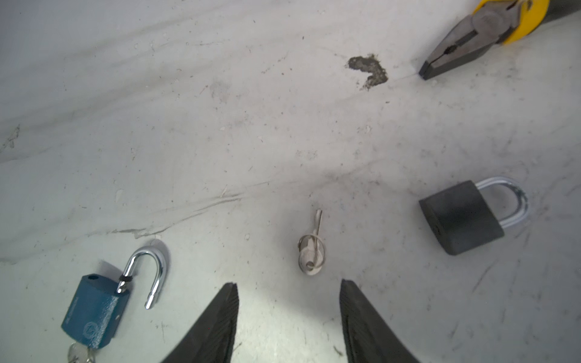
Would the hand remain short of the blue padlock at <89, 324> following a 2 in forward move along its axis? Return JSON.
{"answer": false}

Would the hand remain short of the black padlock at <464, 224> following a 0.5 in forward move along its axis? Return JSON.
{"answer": true}

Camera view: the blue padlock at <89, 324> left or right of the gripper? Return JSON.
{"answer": "left"}

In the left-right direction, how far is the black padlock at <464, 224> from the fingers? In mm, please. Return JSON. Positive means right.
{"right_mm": 99}

